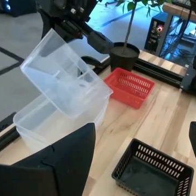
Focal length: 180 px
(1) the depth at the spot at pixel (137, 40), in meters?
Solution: 2.948 meters
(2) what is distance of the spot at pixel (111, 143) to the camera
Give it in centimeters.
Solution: 47.2 centimeters
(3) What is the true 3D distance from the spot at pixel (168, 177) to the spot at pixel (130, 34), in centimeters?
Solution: 305.4 centimeters
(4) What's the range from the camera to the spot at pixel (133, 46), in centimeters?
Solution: 69.3 centimeters
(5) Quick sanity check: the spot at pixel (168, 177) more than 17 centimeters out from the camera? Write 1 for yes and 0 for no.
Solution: 1
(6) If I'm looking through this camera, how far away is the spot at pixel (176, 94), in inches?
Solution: 25.5 inches
